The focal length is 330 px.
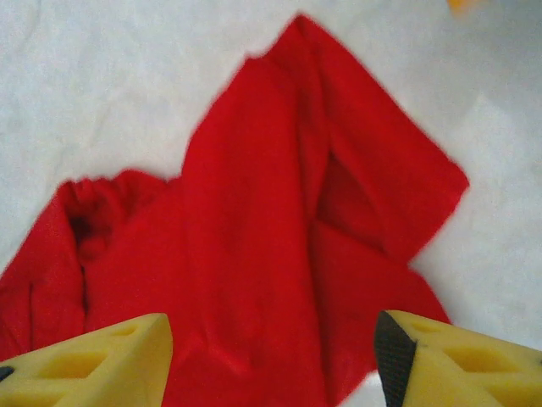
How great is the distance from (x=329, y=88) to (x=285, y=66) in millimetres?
35

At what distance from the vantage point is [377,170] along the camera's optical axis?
0.712 feet

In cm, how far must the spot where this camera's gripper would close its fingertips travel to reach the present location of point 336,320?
14.1

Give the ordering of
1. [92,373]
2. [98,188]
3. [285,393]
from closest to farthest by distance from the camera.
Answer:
[92,373] → [285,393] → [98,188]

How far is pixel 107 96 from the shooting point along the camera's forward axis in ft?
0.980

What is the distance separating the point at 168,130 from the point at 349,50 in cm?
15.4

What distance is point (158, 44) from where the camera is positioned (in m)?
0.276

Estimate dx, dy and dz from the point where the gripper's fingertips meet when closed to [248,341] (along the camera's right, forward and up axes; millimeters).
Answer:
(-15, 144, -62)

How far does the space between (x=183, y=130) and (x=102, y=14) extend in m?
0.136

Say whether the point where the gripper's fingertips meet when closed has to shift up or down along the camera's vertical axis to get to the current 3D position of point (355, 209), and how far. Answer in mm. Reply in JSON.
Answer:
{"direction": "up", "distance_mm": 32}

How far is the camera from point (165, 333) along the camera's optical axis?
89mm

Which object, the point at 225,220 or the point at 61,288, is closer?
the point at 225,220

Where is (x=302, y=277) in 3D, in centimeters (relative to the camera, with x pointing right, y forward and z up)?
(2.4, 22.3, -4.9)

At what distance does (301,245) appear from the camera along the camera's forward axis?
0.223 metres

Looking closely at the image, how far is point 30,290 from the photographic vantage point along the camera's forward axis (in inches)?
11.94

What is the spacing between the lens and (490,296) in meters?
0.203

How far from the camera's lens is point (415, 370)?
6.9 cm

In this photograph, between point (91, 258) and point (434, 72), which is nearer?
point (434, 72)

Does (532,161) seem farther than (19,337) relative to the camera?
No

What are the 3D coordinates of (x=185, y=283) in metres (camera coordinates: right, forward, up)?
(-0.062, 0.254, -0.060)

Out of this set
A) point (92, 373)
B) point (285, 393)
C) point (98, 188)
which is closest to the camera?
point (92, 373)

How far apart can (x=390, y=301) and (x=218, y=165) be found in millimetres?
144

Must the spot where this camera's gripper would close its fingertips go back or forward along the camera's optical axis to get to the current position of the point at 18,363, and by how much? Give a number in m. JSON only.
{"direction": "back", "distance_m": 0.028}

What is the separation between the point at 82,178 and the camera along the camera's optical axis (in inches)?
11.46

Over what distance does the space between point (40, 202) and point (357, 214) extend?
31.6 cm

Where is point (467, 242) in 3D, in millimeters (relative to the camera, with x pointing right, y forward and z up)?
(125, 206, -23)
